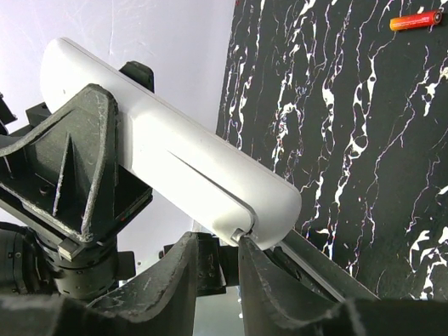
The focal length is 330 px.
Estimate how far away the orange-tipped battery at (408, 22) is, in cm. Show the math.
Real size ≈ 4.2 cm
Edge pixels: (390, 26), (441, 16)
Size in pixels = sqrt((441 - 390)^2 + (26 - 16)^2) = 52 px
Distance = focal length * real size / size in pixels = 330 * 4.2 / 52 = 26.7 cm
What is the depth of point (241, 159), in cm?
14.5
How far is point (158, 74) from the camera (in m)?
0.645
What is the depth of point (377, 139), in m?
0.326
